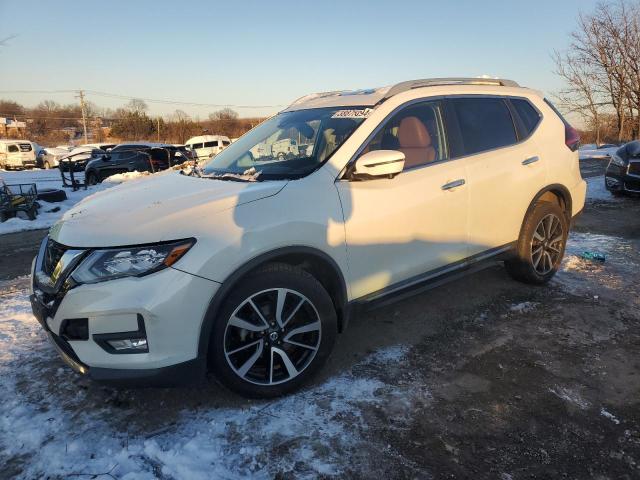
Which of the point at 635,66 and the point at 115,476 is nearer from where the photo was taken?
the point at 115,476

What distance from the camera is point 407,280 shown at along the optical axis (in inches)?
125

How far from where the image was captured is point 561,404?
259cm

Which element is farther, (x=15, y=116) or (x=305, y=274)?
(x=15, y=116)

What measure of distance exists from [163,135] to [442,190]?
51.9m

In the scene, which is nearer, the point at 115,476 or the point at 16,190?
the point at 115,476

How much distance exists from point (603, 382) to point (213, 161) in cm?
321

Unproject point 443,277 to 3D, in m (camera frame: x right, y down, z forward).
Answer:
(0.95, 0.29, 3.44)

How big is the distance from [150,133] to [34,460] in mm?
53458

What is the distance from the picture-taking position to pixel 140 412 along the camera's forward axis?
2.56 metres

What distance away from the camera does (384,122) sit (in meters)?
3.09

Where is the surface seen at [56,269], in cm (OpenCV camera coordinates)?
(-140, 16, 237)

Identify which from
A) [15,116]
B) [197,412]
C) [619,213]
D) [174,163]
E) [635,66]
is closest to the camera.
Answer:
[197,412]

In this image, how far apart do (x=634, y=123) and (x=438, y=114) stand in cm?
2718

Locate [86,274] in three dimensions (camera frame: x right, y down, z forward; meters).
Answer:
(-1.16, 0.17, 2.21)

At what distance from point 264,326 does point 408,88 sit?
2061 mm

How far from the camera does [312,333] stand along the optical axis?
8.95ft

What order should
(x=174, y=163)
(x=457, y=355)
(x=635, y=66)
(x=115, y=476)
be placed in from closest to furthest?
(x=115, y=476)
(x=457, y=355)
(x=174, y=163)
(x=635, y=66)

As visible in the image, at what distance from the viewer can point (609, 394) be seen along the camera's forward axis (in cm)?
269

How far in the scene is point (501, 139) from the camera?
3824 millimetres

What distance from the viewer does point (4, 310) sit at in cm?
402

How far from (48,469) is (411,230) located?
2.44 meters

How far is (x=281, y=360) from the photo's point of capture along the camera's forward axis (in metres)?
2.64
